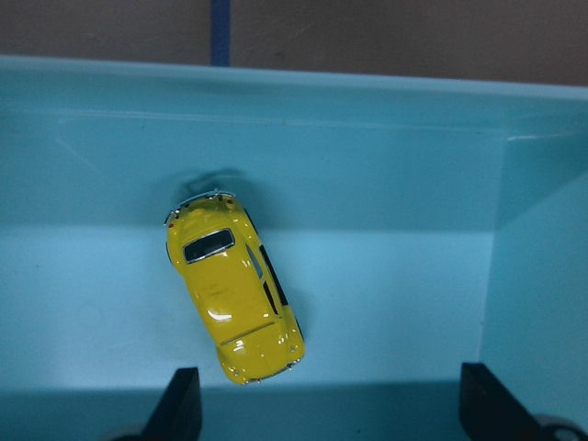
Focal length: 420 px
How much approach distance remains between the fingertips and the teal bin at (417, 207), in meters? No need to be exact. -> around 0.09 m
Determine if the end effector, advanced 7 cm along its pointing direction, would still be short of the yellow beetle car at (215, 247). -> no
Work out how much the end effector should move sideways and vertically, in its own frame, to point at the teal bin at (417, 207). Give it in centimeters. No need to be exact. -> 6 cm to the right / 6 cm up
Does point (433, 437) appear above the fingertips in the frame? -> no
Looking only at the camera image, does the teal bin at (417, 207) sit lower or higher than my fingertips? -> higher
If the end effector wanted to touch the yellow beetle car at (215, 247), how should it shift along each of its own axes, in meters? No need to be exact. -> 0.05 m to the left / 0.04 m up / 0.04 m forward
